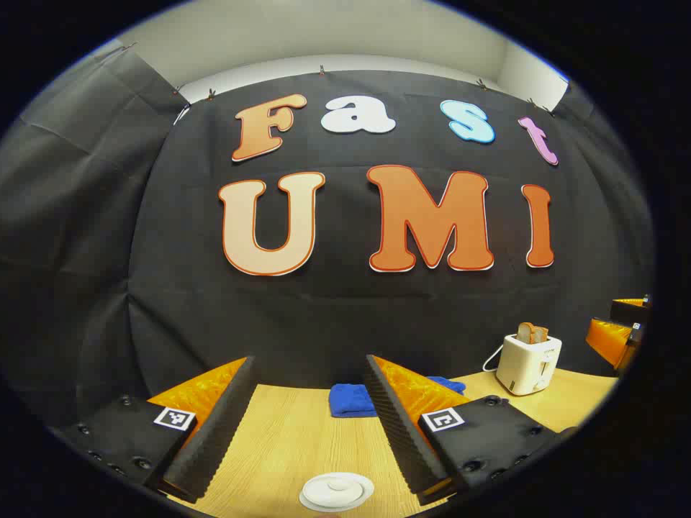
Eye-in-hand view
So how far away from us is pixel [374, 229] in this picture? 0.590 m.
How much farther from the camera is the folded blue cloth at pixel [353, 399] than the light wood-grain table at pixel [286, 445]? 0.189 m.
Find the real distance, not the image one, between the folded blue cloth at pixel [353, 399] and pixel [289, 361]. 0.219 m.
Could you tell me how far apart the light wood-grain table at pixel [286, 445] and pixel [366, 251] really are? 0.532 m.
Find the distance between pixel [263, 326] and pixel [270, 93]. 0.940 m.
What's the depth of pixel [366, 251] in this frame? 0.590 m.
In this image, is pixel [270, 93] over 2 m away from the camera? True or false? False.
